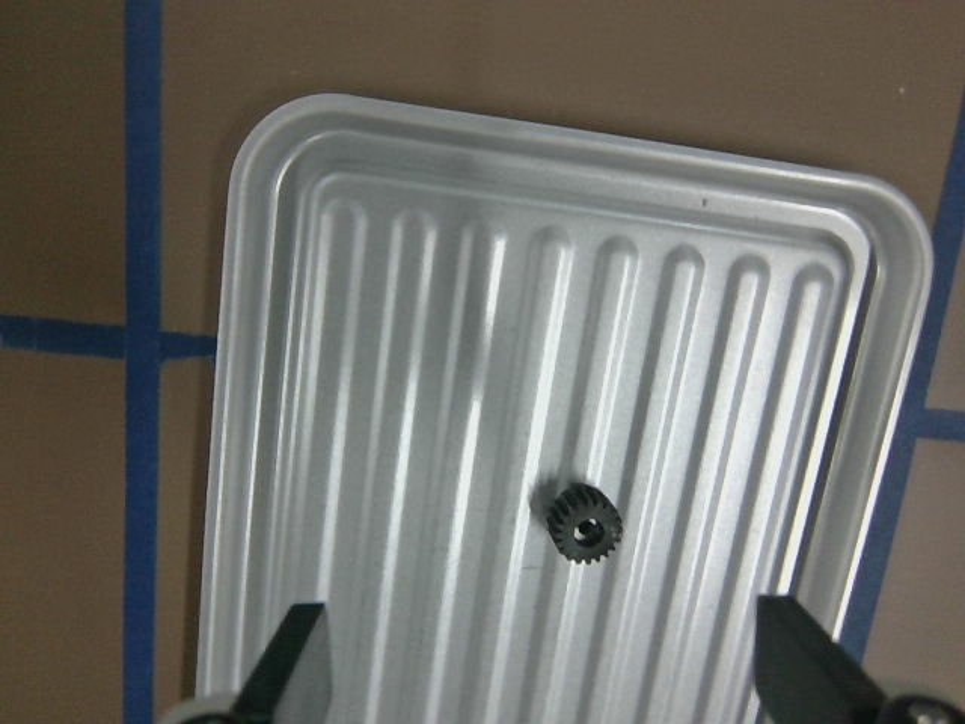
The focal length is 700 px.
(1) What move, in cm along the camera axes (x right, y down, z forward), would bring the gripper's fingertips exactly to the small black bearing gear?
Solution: (1.8, -0.8, 5.5)
